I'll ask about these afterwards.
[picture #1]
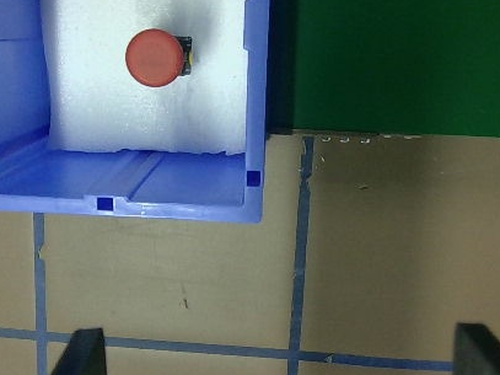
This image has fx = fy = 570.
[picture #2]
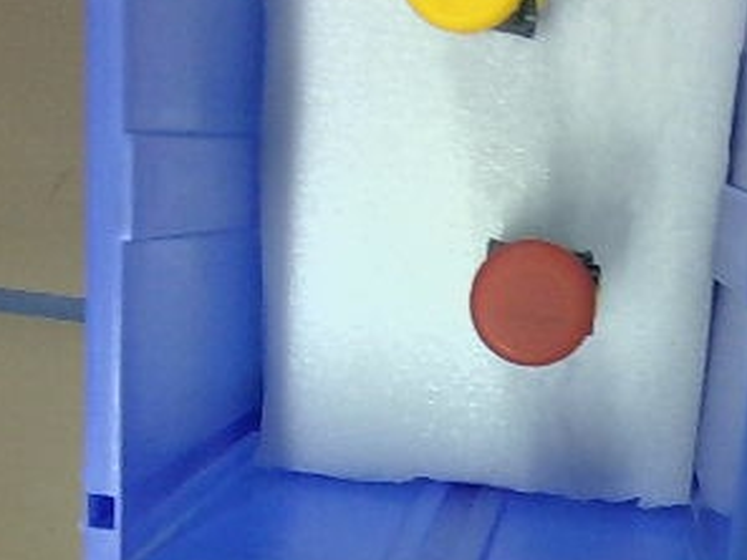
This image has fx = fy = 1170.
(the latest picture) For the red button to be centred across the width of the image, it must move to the left.
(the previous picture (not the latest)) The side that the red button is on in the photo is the left.
